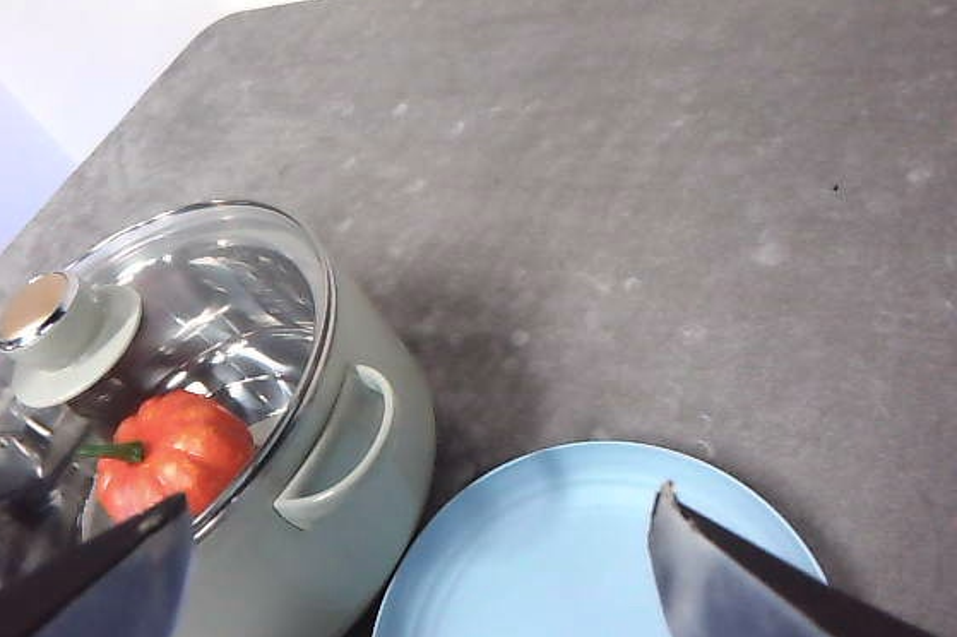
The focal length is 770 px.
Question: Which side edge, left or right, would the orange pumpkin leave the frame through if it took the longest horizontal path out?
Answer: Right.

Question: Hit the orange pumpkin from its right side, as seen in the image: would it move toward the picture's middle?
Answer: No.

